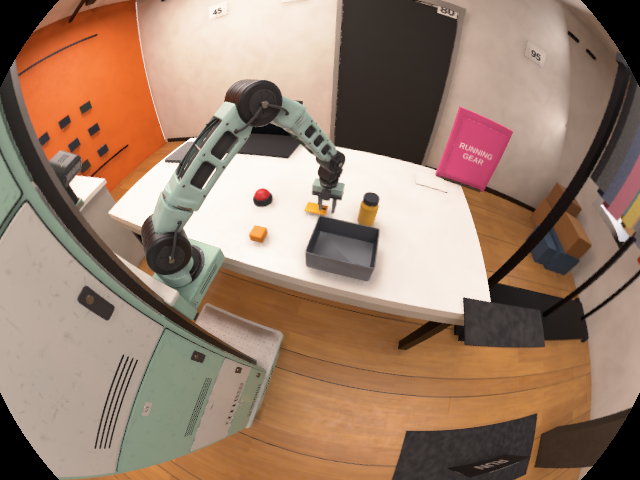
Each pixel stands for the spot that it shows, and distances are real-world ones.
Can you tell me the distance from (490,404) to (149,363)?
1.968m

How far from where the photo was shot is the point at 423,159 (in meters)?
2.527

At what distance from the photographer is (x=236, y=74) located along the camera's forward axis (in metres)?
2.212

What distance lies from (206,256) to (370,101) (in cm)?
256.3

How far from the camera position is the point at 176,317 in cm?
39.6

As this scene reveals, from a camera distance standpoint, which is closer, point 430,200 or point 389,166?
point 430,200

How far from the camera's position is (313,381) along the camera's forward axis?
1118 millimetres

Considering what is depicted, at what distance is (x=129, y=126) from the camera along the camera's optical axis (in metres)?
2.313

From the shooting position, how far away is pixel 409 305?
0.639 meters

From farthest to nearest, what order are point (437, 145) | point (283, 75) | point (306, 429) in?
point (437, 145), point (283, 75), point (306, 429)

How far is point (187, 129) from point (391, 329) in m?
4.384

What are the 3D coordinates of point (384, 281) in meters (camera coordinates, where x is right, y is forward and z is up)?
(0.218, 0.690, -0.140)

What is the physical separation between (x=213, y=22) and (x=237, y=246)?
330.2cm

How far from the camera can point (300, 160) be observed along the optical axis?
1.157m

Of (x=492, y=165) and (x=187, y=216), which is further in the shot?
(x=492, y=165)

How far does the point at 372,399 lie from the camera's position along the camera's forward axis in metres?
1.038

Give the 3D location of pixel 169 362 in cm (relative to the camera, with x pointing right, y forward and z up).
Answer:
(-28.3, 28.4, -23.0)

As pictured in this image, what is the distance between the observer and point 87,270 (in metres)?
0.136

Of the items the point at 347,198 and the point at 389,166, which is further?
the point at 389,166

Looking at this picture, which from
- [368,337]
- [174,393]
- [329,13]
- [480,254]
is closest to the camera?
[174,393]

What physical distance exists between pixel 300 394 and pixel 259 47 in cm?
356.0

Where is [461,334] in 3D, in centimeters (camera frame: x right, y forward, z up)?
(104.7, 123.2, -69.9)

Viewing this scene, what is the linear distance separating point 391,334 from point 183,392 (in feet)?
4.306
